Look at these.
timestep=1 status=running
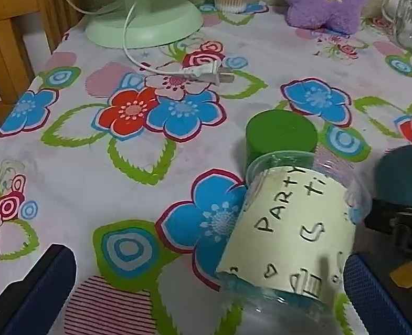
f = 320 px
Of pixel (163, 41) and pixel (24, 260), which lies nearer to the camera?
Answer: Pixel (24, 260)
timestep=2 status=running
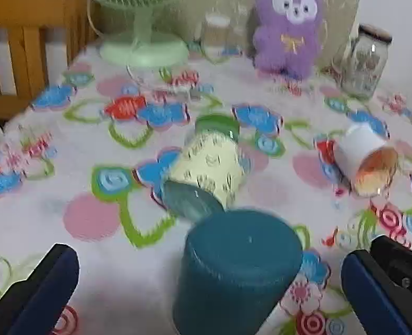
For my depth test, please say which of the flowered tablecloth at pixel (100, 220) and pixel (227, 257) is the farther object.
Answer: The flowered tablecloth at pixel (100, 220)
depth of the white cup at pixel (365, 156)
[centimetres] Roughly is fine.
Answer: Approx. 33 centimetres
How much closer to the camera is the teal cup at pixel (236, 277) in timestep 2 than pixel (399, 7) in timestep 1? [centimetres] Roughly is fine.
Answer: 25 centimetres
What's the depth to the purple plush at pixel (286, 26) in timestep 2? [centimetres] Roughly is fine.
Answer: Approx. 55 centimetres
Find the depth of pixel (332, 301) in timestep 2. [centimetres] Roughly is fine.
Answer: Approx. 25 centimetres
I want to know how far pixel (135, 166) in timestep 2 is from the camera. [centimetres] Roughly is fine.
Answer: Approx. 35 centimetres
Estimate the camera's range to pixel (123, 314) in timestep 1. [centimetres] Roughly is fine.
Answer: Approx. 17 centimetres
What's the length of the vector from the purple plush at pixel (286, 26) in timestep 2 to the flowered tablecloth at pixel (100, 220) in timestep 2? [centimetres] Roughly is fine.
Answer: Approx. 48 centimetres
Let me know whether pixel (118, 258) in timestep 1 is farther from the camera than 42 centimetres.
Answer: No
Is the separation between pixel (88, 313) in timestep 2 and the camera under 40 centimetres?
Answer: Yes
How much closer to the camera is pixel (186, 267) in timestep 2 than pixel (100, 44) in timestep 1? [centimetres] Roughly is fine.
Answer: 23 centimetres
